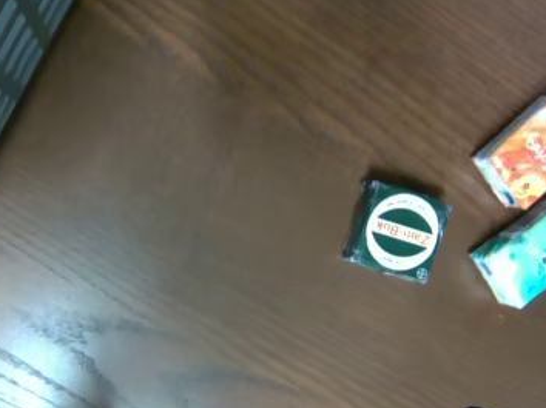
the round label at pixel x=404, y=224 real width - 5.4 cm
